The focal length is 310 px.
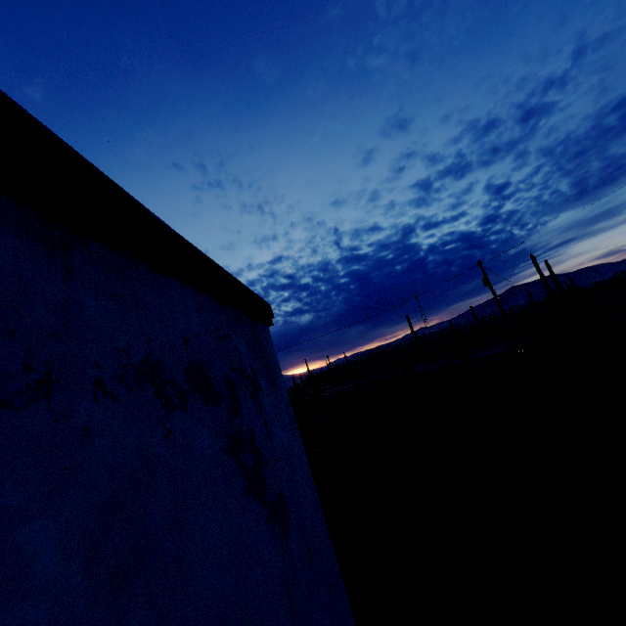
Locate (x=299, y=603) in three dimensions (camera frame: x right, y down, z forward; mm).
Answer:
(-84, 1839, 1984)

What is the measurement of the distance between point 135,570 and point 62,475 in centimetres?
38

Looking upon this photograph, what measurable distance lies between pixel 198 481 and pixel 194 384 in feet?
1.48

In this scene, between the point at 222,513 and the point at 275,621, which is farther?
the point at 275,621

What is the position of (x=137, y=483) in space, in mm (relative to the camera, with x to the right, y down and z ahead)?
(-582, 566, 1038)

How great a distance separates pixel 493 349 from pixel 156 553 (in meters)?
52.5

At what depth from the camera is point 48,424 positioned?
2.68 ft

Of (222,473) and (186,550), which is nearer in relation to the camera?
(186,550)

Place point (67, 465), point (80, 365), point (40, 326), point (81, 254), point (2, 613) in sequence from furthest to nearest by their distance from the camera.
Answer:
point (81, 254), point (80, 365), point (40, 326), point (67, 465), point (2, 613)

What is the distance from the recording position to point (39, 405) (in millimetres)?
812

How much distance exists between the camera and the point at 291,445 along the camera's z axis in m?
3.02

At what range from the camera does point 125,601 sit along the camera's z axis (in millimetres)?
864

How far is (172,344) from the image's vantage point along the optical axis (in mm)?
1535

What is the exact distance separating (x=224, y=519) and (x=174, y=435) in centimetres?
51

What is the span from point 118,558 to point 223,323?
5.12ft

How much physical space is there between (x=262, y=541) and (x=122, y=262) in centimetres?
166

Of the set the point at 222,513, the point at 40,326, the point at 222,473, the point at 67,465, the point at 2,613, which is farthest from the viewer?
the point at 222,473

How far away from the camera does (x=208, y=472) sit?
1.47 metres

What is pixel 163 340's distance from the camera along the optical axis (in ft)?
4.83

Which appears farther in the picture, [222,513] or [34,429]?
[222,513]

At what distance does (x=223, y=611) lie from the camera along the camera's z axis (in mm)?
1245

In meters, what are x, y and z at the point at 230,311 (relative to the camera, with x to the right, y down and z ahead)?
(-0.67, -0.01, 2.55)

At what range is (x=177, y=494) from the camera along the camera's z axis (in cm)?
121
